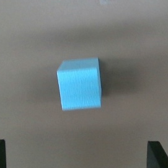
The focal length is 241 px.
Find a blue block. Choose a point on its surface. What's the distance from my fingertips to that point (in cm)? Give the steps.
Where the fingertips would meet: at (77, 145), depth ≈ 16.4 cm
Blue block: at (79, 85), depth ≈ 34.9 cm
Ahead = object depth - fingertip depth = 34.9 - 16.4 = 18.5 cm
Right of the fingertips ≈ -0.8 cm
Down from the fingertips ≈ -1.8 cm
Total distance = √(ahead² + right² + down²) = √(18.5² + (-0.8)² + (-1.8)²) = 18.6 cm
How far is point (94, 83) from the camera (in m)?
0.348
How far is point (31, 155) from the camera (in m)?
0.456
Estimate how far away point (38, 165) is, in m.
0.461
